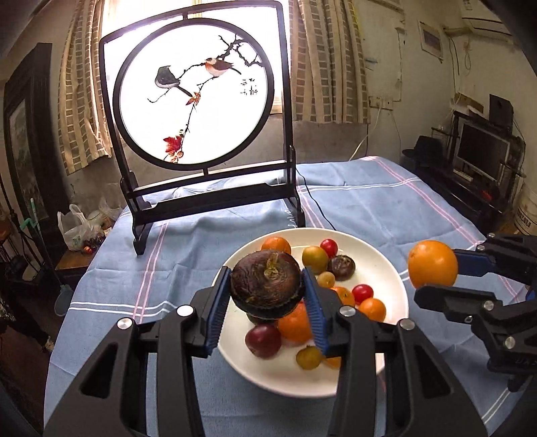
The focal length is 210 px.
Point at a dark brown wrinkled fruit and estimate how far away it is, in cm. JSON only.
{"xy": [265, 279], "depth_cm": 10.4}
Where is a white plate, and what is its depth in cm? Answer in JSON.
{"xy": [280, 375], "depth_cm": 17.3}
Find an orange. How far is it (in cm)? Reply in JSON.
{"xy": [431, 260], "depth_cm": 8.9}
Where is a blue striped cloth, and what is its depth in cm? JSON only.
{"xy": [372, 199], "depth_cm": 46.4}
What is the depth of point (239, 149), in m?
0.378
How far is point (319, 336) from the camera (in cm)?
7.4
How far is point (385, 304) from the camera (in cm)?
22.7
